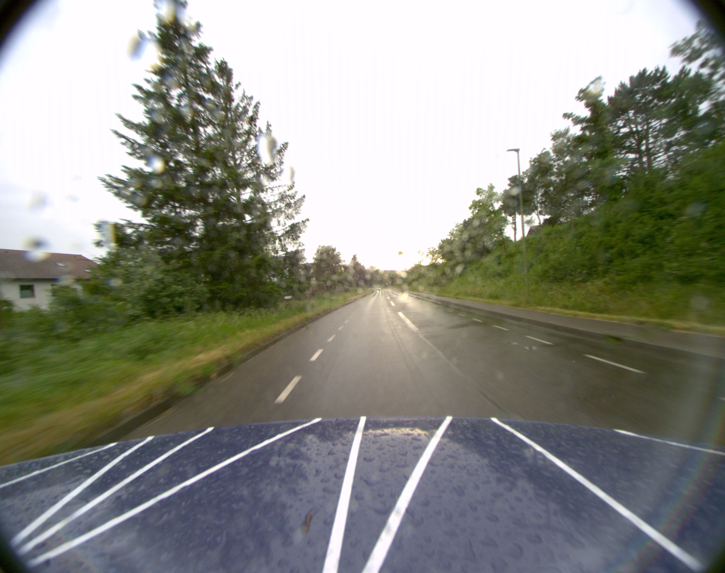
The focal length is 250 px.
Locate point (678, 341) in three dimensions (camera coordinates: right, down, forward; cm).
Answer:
(725, 120, 586)

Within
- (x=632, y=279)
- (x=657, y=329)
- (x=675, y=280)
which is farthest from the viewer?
(x=632, y=279)

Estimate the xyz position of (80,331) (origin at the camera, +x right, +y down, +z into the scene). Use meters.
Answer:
(-7.59, 1.13, 6.83)

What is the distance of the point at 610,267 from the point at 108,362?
16.7 meters

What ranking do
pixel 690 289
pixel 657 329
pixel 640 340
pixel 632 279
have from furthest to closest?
pixel 632 279
pixel 690 289
pixel 657 329
pixel 640 340

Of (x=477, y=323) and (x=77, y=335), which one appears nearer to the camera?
(x=77, y=335)

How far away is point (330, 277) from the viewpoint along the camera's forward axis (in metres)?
42.1

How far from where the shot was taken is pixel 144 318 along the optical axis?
28.6ft

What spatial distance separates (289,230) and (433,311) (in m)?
11.4

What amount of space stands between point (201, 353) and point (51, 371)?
212 cm

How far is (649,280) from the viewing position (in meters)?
9.35

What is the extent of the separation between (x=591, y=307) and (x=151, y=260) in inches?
667

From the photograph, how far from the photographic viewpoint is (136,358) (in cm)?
495

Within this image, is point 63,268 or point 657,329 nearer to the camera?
point 657,329

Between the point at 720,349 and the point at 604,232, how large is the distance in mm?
8416

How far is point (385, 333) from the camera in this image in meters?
9.04

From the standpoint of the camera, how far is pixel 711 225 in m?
8.09

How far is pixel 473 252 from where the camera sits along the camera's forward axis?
37.0 m

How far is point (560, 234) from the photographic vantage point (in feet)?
72.3

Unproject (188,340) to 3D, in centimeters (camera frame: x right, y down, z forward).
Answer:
(-391, 113, 567)

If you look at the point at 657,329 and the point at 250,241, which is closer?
the point at 657,329

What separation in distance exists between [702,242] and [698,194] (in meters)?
2.39

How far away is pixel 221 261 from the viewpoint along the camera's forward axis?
38.6 ft
